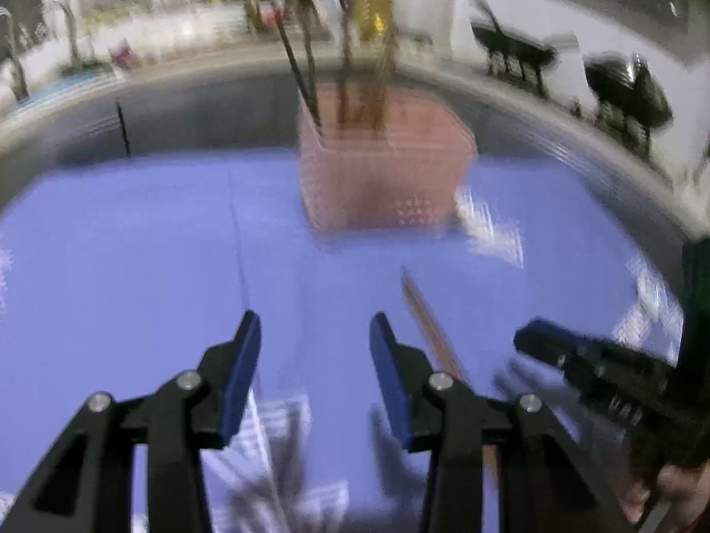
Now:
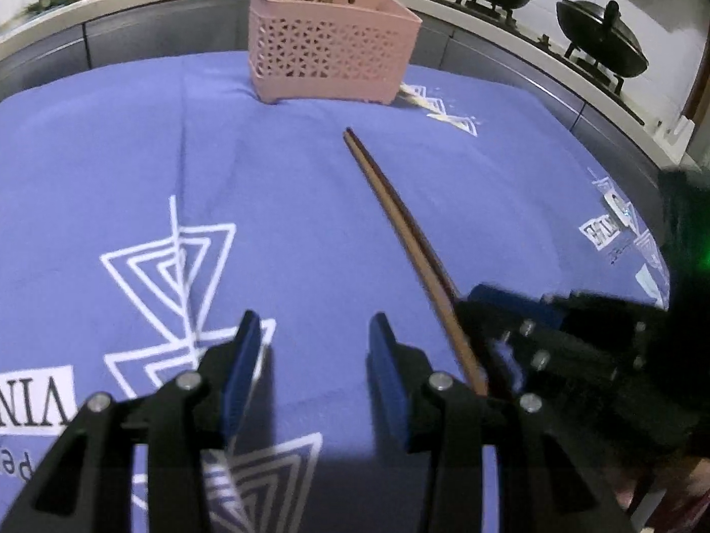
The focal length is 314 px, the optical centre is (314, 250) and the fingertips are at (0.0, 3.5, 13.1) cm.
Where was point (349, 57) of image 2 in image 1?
[402, 192]
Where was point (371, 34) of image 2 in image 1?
[423, 168]
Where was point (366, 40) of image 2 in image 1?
[419, 174]
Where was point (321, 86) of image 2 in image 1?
[374, 220]
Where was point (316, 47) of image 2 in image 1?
[371, 185]
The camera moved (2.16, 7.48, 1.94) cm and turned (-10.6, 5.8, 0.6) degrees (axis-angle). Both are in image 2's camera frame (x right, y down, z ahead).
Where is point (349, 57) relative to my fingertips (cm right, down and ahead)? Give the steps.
Match in image 1: (402, 192)
Lens distortion: too large to triangulate
Depth by eye ≈ 25.7 cm
Right of the camera ≈ 3.3 cm
Down from the camera ≈ -18.4 cm
From the fingertips = (right, down, depth) - fingertips = (3.3, -18.4, 25.7) - (0.0, 3.5, 13.1) = (3.3, -21.9, 12.6) cm
If I closed now, would that point be between the fingertips? no
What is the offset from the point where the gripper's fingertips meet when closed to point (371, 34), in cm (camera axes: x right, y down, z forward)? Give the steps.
Match in image 1: (423, 168)
Lens distortion: too large to triangulate
Depth by eye ≈ 24.0 cm
Right of the camera ≈ 5.3 cm
Down from the camera ≈ -20.3 cm
From the fingertips = (right, down, depth) - fingertips = (5.3, -20.3, 24.0) - (0.0, 3.5, 13.1) = (5.3, -23.8, 10.9) cm
If I closed now, would that point be between the fingertips? no
